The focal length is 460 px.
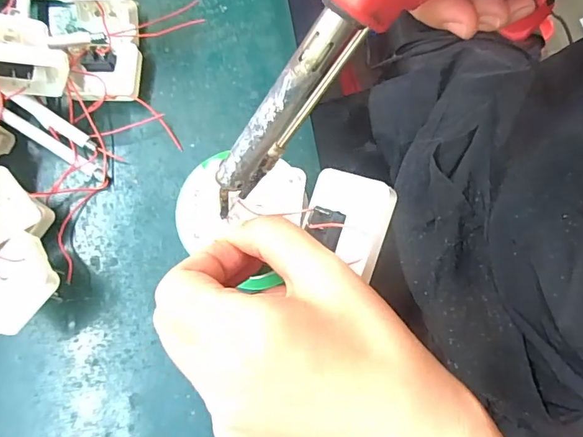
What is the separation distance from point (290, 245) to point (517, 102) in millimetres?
237

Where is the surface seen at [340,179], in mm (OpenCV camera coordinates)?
(23, -18, 208)

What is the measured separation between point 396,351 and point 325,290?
3.3 cm

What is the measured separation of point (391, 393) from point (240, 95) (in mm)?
227

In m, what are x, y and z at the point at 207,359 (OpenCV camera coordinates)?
(-0.028, 0.047, 0.160)

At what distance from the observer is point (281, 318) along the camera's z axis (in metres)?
0.152

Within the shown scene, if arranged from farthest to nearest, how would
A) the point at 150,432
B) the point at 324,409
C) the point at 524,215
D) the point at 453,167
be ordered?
the point at 453,167, the point at 524,215, the point at 150,432, the point at 324,409

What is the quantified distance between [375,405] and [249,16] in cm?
28.1

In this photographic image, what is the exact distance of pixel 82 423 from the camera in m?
0.267

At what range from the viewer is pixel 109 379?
0.273 metres

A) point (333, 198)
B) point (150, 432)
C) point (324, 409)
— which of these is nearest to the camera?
point (324, 409)

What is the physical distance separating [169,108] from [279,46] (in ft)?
0.294

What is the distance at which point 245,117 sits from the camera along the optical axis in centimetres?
31.1

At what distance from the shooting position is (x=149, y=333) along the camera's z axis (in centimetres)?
27.9

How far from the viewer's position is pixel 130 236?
29.4 centimetres

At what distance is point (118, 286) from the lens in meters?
0.287

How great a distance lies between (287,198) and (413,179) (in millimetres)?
229

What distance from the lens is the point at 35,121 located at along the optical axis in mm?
299

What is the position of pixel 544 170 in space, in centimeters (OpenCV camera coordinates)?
(15.6, -3.0, 27.1)

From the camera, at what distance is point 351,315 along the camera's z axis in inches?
6.49

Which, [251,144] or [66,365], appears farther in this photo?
[66,365]

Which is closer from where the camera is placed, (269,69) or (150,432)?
(150,432)

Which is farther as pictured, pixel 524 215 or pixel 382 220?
pixel 524 215
